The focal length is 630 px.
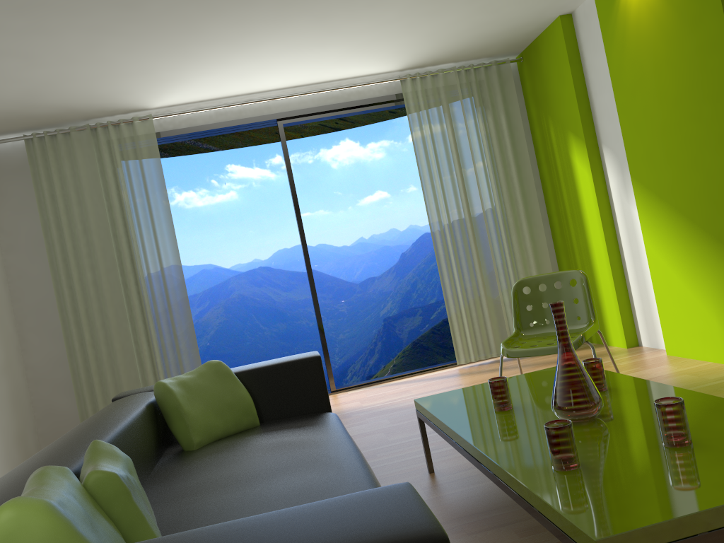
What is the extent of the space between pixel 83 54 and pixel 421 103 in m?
2.76

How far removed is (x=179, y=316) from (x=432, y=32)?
9.80 ft

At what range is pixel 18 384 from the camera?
492 cm

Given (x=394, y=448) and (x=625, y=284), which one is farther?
(x=625, y=284)

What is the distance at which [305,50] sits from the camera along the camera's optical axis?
4.54 metres

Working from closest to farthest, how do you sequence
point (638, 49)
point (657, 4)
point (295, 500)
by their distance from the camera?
point (295, 500) < point (657, 4) < point (638, 49)

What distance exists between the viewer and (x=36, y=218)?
202 inches

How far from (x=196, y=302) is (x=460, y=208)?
6.84m

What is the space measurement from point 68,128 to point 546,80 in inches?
156

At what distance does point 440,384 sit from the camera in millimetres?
4899

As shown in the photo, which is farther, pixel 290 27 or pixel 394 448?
pixel 290 27

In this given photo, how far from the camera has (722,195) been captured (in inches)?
139

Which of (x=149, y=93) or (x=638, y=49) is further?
(x=149, y=93)

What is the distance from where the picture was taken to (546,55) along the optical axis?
5177 mm

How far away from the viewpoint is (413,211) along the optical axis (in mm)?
11603

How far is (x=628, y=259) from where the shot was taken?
4.77 metres

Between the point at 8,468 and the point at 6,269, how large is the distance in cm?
159

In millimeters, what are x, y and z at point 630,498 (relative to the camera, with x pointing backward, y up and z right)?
(-1423, -516, 609)

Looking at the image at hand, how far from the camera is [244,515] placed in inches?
68.6

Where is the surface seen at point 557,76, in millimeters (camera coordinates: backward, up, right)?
(-5077, 1577, 1583)

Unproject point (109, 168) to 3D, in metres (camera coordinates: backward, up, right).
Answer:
(-5.10, 0.84, -2.05)

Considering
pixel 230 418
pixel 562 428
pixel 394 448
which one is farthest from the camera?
pixel 394 448

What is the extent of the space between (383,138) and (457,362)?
702 cm
